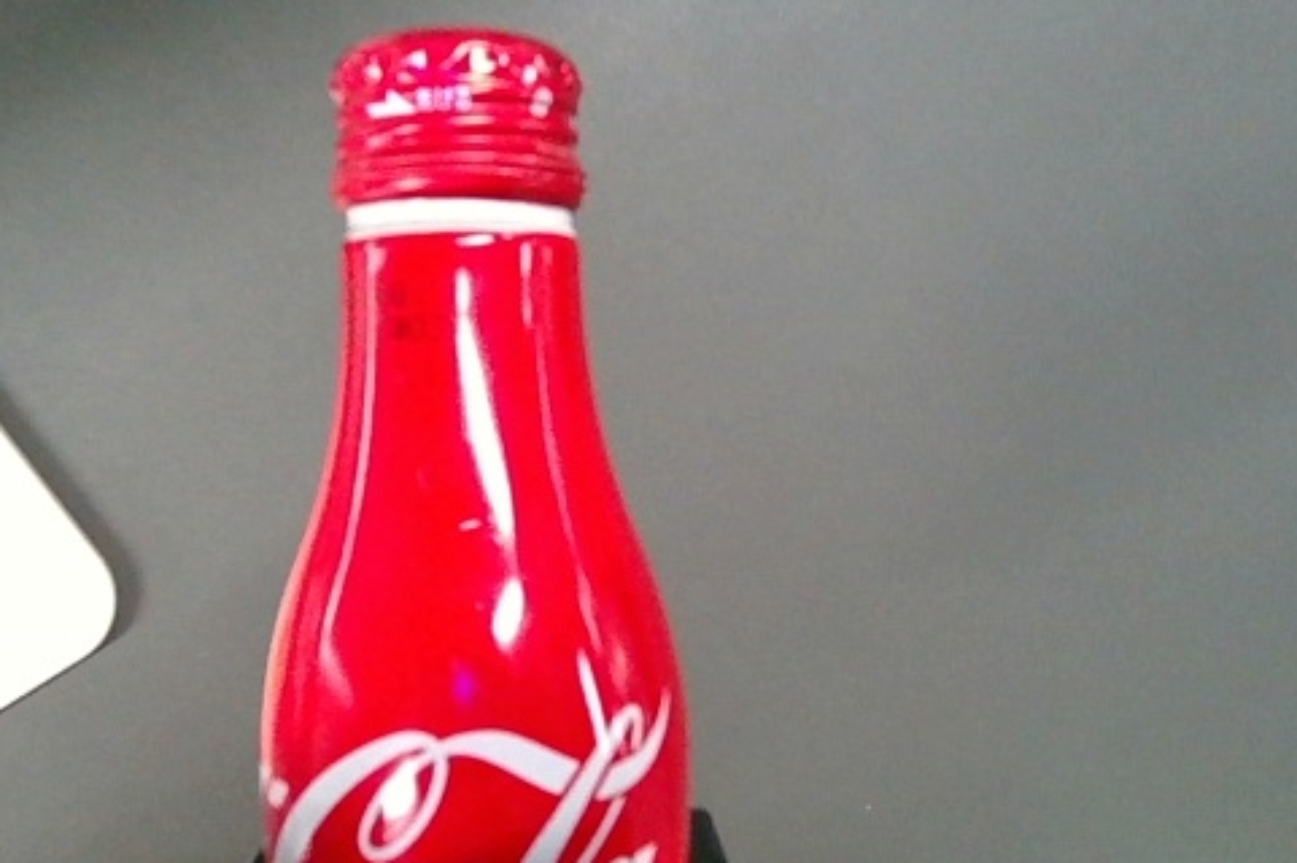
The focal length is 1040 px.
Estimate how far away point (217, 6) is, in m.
0.44
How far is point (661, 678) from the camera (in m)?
0.11
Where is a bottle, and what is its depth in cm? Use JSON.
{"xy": [473, 732], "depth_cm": 10.1}
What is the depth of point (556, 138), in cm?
11.2
